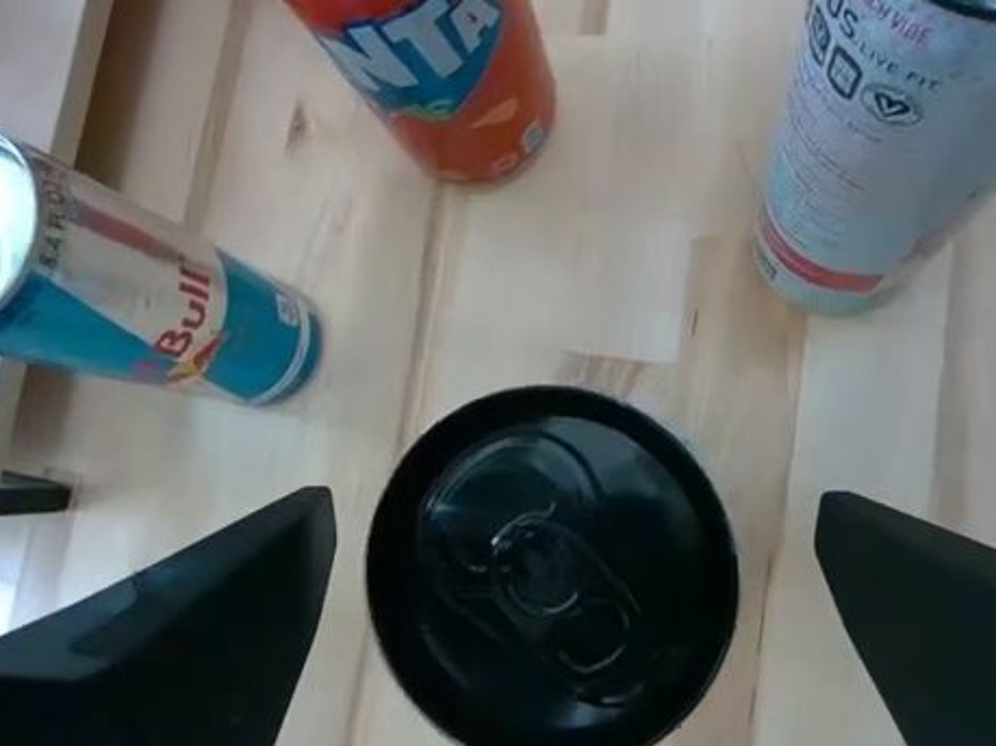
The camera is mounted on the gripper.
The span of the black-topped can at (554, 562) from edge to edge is 0.054 m.
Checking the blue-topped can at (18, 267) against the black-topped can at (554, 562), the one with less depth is the black-topped can.
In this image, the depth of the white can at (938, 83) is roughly 0.112 m.
